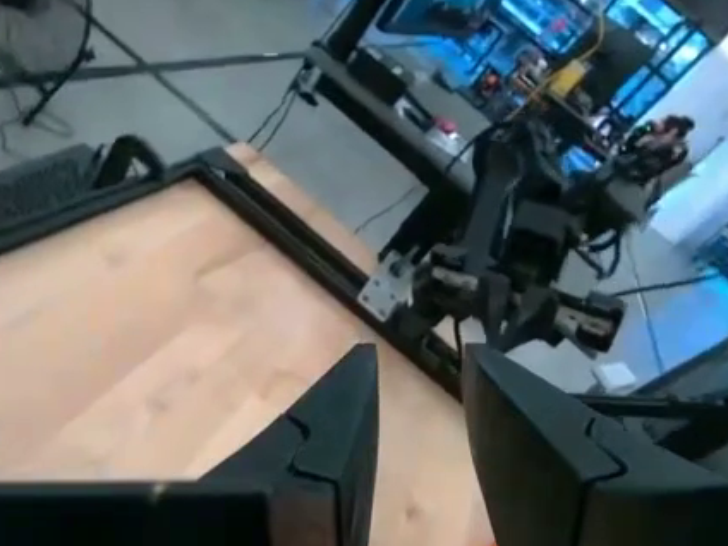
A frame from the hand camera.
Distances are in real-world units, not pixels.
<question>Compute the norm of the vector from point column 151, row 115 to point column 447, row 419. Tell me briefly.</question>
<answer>I'd say 2.28 m.</answer>
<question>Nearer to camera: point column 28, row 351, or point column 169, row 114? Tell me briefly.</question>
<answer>Point column 28, row 351, by the look of it.</answer>
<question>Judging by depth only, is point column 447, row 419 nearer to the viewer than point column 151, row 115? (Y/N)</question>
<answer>Y</answer>
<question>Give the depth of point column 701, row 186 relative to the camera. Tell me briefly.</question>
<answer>The camera is 4.82 m from point column 701, row 186.</answer>
